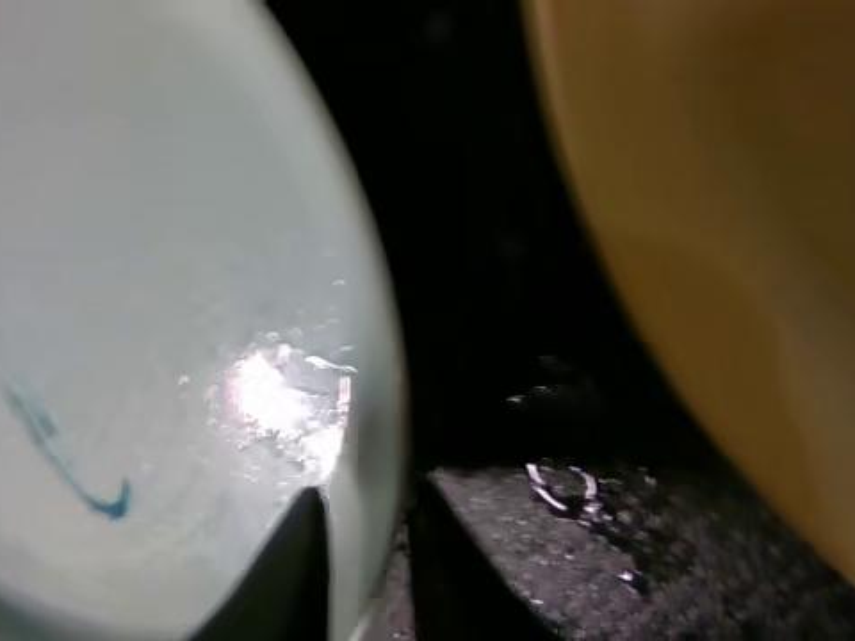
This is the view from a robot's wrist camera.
You point straight at the blue squiggle located at (31, 412) after moving 67 mm to the left and 3 mm up.
Projected onto the approach axis, the distance from the fingertips to the blue squiggle located at (31, 412) comes to 29 mm.
